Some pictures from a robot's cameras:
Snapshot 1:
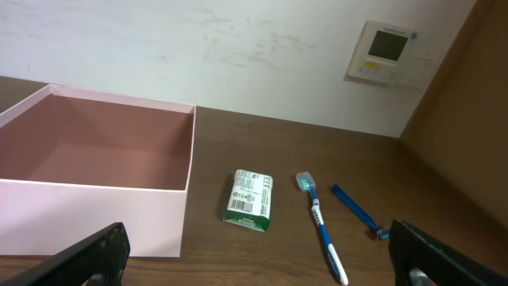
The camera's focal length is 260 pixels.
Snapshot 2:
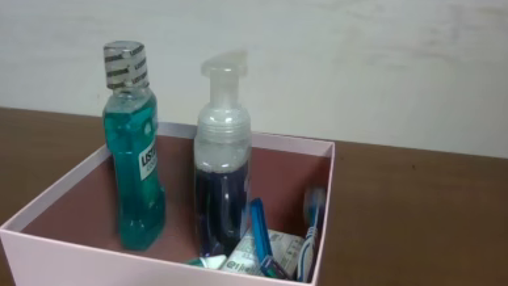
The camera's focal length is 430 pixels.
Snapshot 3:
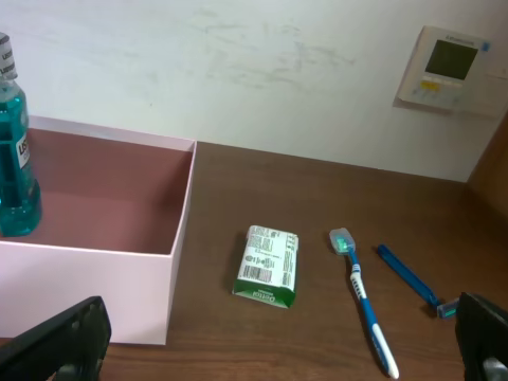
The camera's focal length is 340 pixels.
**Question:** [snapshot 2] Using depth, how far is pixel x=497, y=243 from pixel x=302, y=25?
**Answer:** Around 34.8 centimeters, point to point.

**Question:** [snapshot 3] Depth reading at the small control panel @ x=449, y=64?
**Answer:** Around 56.9 centimeters.

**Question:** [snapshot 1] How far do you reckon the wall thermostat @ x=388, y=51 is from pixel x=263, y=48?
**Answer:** Somewhere around 28.9 centimeters.

